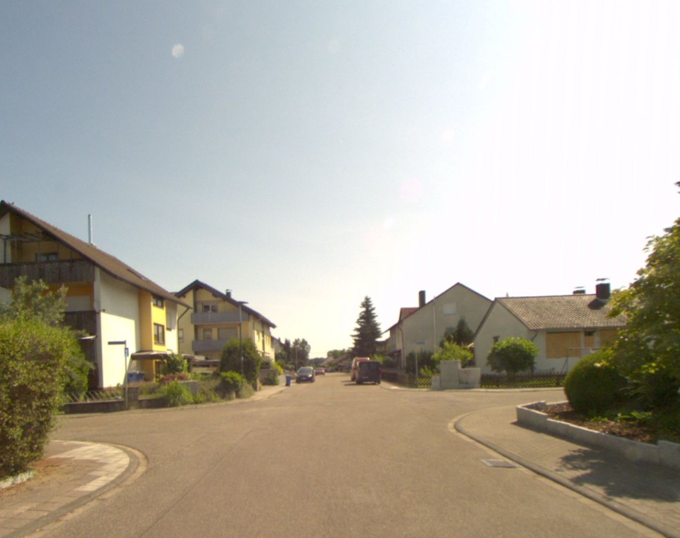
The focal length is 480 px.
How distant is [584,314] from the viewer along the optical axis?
3317 centimetres

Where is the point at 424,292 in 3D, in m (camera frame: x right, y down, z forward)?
(9.92, 3.33, 60.62)

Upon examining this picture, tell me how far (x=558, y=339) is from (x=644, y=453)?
2605 cm

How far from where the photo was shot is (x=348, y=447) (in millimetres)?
9346

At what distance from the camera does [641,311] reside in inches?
342

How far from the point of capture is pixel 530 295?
3677cm

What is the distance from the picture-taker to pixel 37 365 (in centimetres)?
642

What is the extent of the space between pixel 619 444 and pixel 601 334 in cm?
2665

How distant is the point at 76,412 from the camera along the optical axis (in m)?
19.4

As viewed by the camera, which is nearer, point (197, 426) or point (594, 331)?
point (197, 426)

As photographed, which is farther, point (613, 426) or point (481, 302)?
point (481, 302)

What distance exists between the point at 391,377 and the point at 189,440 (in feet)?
107

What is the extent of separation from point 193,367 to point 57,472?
27783 millimetres

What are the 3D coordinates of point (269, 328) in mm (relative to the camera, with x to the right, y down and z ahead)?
(-9101, 7469, 59140)

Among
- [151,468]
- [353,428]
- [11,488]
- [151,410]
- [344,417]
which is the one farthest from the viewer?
[151,410]

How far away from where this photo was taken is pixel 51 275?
24.6 meters

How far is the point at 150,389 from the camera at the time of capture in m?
24.9

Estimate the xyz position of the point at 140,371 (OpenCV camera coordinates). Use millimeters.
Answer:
(-12581, 6353, 28366)

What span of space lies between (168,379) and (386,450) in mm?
18880

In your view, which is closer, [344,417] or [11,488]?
[11,488]

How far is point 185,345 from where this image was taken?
156 feet

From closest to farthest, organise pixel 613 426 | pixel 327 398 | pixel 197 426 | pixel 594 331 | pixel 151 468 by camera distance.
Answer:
1. pixel 151 468
2. pixel 613 426
3. pixel 197 426
4. pixel 327 398
5. pixel 594 331

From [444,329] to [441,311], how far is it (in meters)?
1.95
